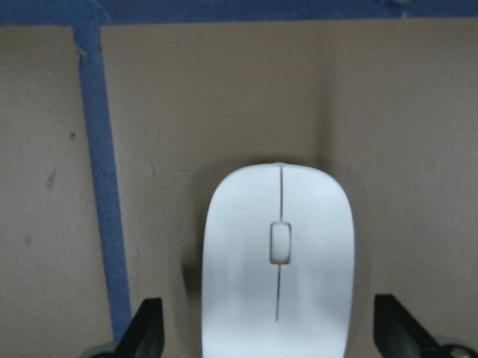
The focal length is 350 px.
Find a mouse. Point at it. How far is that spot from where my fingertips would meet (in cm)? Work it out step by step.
Where the fingertips would meet: at (266, 303), depth ≈ 16.0 cm
Mouse: at (278, 250), depth ≈ 13.2 cm
Ahead = object depth − fingertip depth = 13.2 − 16.0 = -2.8 cm
Right of the fingertips ≈ 0.3 cm
Down from the fingertips ≈ -3.1 cm
Distance = √(ahead² + right² + down²) = √((-2.8)² + 0.3² + (-3.1)²) = 4.2 cm
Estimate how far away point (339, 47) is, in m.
0.13
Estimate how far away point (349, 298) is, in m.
0.14
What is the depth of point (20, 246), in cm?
15.6
